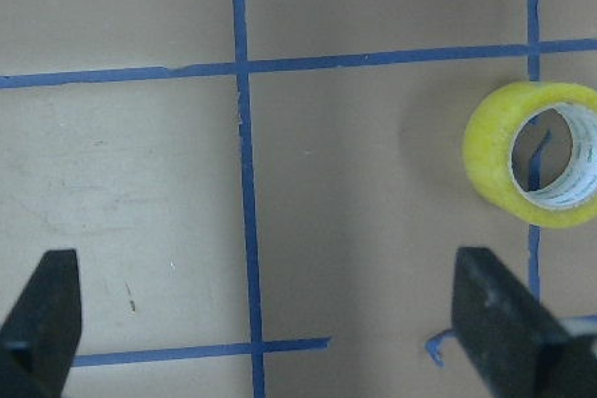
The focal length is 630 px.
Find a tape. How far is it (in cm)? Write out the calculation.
Position in the image: (590, 182)
Edges: (545, 226), (549, 83)
Span in the image = √((549 - 545)² + (226 - 83)²) = 143 px
True span ≈ 10.9 cm
Depth = focal length × true span / span in the image = 630 × 10.9 / 143 = 48.0 cm
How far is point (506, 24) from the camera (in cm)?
50.7
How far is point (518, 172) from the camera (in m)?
0.524
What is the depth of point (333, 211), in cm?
51.8
